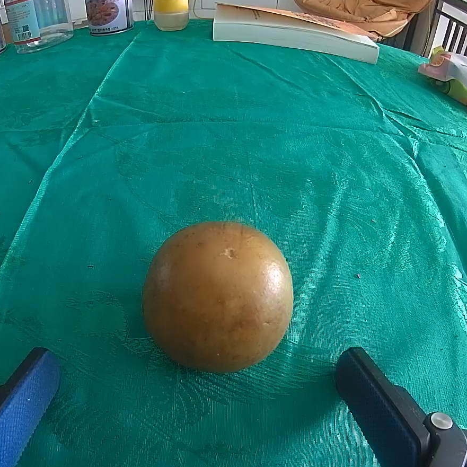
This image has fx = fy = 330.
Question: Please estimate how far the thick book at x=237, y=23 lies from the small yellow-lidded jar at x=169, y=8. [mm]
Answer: Around 96 millimetres.

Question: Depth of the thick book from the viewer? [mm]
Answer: Around 300 millimetres.

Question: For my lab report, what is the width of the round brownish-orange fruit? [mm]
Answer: Around 44 millimetres.

